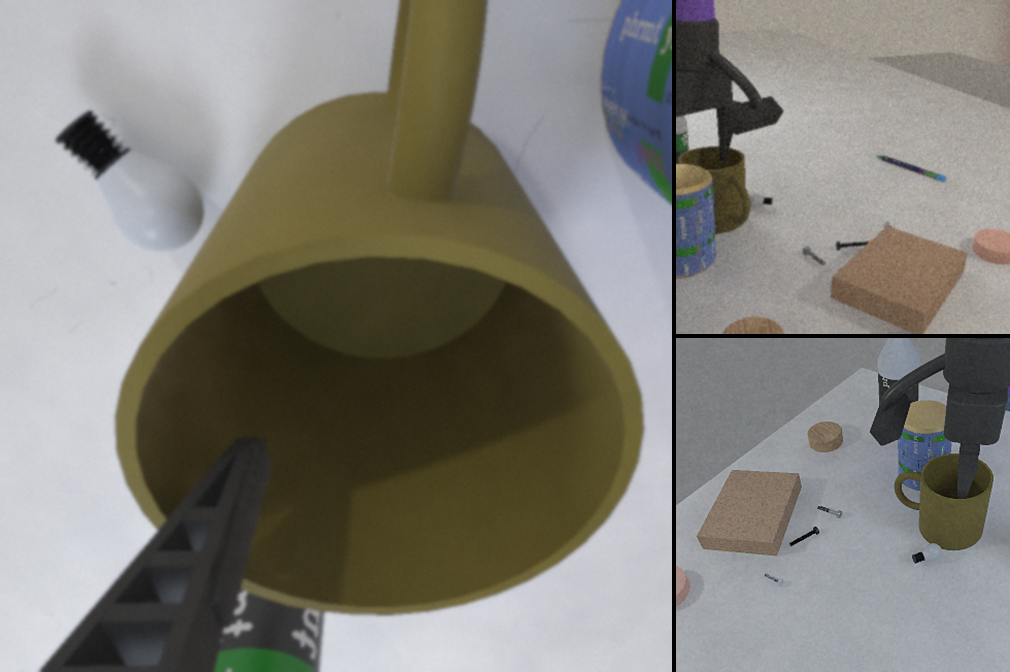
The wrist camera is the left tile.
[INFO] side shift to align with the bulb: left 8.5 centimetres
